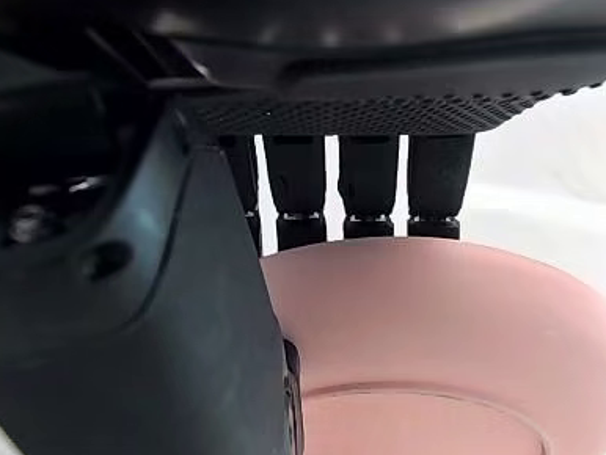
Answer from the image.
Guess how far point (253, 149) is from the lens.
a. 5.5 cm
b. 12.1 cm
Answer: b
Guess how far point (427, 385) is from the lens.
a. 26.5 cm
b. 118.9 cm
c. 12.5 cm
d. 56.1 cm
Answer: c
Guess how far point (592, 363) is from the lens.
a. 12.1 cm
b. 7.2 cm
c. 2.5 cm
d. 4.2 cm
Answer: a
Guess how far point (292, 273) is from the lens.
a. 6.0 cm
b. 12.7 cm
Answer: b
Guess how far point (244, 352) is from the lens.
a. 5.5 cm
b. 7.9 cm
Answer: b
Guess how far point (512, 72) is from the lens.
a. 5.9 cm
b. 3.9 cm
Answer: a
